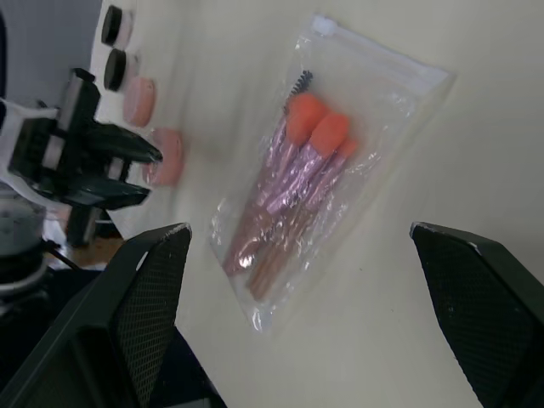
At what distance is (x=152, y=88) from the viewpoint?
35.7cm

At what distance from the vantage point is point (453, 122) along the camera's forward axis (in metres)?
0.12

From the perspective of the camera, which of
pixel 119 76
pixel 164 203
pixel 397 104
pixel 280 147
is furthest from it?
pixel 119 76

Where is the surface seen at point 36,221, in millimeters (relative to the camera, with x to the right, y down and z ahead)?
(-237, 22, 334)

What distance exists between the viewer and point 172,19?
340 mm

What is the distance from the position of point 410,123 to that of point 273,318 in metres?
0.12

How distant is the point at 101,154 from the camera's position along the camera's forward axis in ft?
0.71

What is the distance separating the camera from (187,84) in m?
0.30

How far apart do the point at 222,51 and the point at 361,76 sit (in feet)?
0.47

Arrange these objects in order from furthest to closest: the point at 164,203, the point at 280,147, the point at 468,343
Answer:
the point at 164,203
the point at 280,147
the point at 468,343

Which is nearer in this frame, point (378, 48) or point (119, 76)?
point (378, 48)

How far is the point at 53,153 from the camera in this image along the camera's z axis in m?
0.20

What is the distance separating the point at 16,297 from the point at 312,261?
33.2 centimetres

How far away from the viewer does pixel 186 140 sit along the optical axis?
28.6cm

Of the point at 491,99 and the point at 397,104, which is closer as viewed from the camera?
the point at 491,99

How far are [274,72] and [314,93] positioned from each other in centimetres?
4.2

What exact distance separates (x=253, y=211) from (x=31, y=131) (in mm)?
135

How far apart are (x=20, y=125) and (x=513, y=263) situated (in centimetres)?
23.8

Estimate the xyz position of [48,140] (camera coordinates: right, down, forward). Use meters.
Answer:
(-0.131, -0.035, 0.195)

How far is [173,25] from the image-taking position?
13.22 inches

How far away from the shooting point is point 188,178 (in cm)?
27.7

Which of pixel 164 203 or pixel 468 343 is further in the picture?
pixel 164 203

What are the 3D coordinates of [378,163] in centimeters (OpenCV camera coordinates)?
(4.5, -1.5, 14.1)
